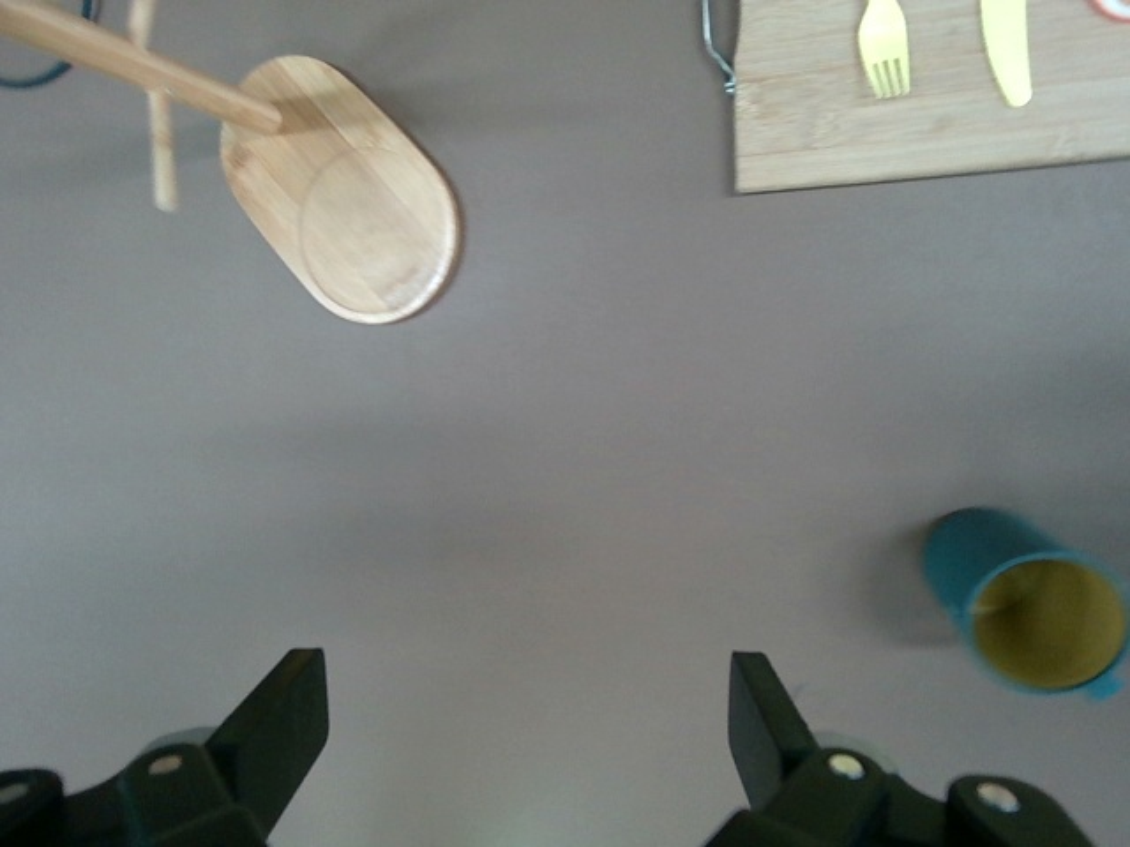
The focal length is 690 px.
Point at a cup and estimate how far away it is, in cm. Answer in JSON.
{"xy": [1042, 609], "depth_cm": 42.7}
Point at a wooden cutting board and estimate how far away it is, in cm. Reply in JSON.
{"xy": [809, 124], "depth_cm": 42.3}
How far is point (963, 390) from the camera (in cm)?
44.3
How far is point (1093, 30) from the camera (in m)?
0.383
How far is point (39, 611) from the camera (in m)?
0.660
